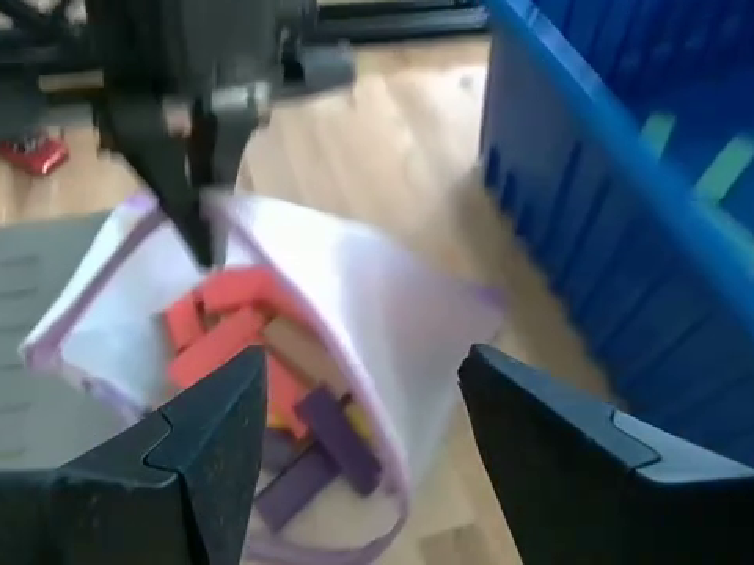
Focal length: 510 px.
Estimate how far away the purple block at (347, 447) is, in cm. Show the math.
Physical size ≈ 7.3 cm
Endpoints: (308, 396), (377, 486)
Size in the image = √((377 - 308)² + (486 - 396)²) = 113 px
Distance = focal length · physical size / size in the image = 510 · 7.3 / 113 = 32.9 cm
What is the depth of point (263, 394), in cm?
9.6
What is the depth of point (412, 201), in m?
0.484
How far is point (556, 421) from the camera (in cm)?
7.3
